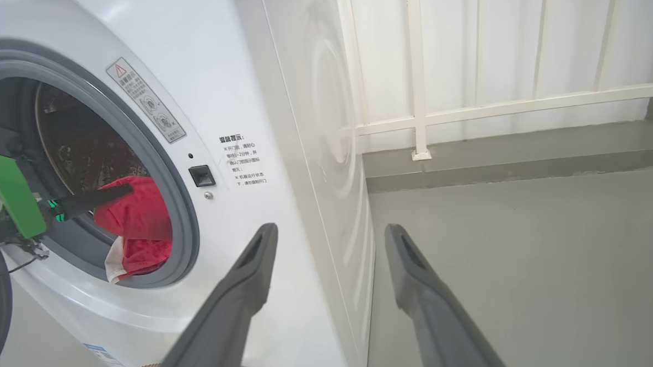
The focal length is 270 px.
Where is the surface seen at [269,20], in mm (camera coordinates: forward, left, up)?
(205, 44, 125)

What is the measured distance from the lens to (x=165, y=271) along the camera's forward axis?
352 millimetres

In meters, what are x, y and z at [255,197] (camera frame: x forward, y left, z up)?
(0.239, 0.063, -0.012)

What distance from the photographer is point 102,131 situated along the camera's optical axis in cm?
52.9

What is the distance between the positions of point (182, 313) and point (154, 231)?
0.135 metres

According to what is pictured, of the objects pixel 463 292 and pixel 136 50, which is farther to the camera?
pixel 463 292

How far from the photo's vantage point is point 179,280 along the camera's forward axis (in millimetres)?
362

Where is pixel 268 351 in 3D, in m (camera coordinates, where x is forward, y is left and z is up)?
(0.366, 0.080, -0.234)

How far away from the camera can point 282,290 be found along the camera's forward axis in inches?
11.56

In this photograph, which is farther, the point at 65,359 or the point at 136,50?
the point at 65,359

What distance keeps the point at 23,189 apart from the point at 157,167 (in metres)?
0.112

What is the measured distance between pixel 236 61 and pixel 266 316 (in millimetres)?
282

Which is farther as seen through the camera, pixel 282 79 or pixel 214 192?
pixel 214 192

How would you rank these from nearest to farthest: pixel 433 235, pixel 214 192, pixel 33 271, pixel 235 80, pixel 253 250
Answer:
pixel 253 250
pixel 235 80
pixel 214 192
pixel 33 271
pixel 433 235

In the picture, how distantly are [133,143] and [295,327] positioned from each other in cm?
27.1

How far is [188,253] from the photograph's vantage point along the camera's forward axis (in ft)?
1.057

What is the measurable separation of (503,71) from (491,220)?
47.0 centimetres

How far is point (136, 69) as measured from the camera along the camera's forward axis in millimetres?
219

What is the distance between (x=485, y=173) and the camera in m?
0.899

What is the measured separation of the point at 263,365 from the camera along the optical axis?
1.274 feet

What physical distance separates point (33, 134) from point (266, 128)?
41.1 cm

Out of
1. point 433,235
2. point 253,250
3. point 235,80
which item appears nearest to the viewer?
point 253,250

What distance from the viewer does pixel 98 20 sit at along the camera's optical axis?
0.653 ft
